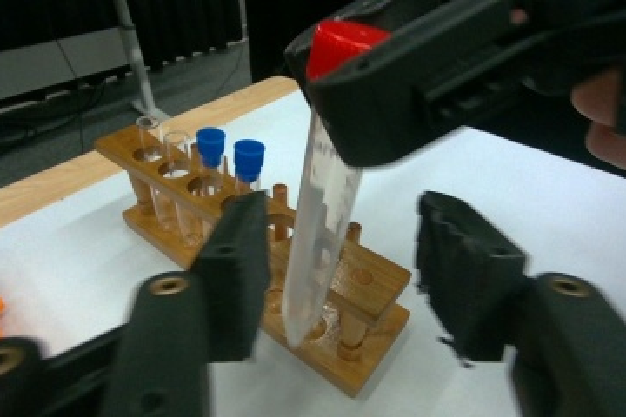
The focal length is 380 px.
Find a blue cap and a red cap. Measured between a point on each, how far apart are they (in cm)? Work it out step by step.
Blue cap: at (249, 148), depth: about 19.9 cm
Red cap: at (343, 39), depth: about 7.7 cm
Gap across the image: about 3.9 cm
Depth gap = 19.9 - 7.7 = 12.2 cm
Distance = sqrt(gap across the image^2 + depth gap^2) = sqrt(3.9^2 + 12.2^2) = 12.8 cm
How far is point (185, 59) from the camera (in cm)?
235.3
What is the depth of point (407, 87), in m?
0.072
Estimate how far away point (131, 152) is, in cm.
26.6
